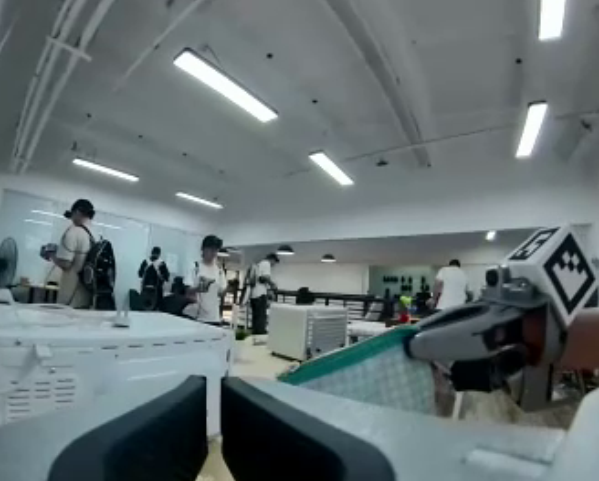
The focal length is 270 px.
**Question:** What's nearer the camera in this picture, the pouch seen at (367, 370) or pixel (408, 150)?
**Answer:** The pouch seen at (367, 370).

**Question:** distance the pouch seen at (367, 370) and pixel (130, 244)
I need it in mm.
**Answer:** 5842 mm.

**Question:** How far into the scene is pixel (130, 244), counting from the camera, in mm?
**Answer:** 4930 mm.

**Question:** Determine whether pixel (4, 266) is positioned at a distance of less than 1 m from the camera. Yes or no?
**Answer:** No.

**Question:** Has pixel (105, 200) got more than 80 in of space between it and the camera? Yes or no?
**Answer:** Yes.

